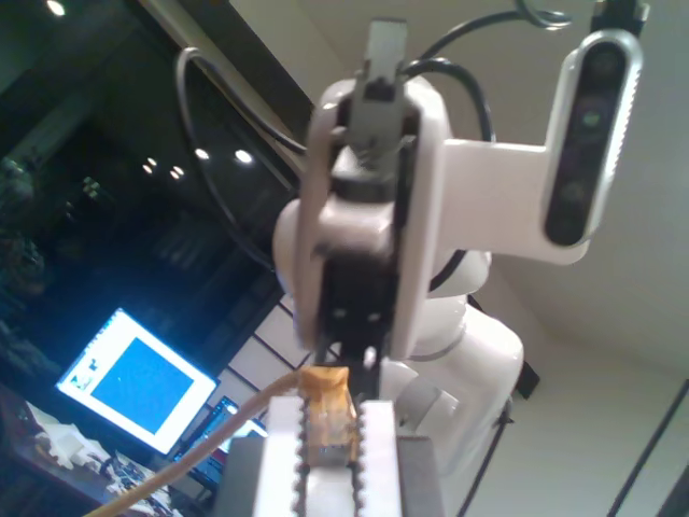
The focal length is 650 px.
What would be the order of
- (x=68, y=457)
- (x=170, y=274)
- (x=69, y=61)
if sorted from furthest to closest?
(x=170, y=274), (x=69, y=61), (x=68, y=457)

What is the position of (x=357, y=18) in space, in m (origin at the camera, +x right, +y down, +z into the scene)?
(0.055, -1.102, 2.979)

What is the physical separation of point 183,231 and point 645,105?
2.30 m

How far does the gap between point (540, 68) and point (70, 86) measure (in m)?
2.12

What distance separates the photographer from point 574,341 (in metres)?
4.19

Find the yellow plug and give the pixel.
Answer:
(323, 415)

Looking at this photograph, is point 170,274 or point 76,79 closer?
point 76,79

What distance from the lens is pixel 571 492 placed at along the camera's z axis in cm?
348.9

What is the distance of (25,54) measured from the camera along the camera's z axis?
2970mm

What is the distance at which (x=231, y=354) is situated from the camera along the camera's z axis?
12.418 ft

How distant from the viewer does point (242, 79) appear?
329.6cm

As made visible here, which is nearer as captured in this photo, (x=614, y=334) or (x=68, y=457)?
(x=68, y=457)

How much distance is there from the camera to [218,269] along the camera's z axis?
3674 mm

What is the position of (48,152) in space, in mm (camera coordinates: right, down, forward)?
(-1384, -517, 3090)

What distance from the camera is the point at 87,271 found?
10.660 feet

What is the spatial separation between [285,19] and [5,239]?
1626 mm

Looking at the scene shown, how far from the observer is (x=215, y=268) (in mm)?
3665

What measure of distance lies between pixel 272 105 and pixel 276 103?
0.124ft
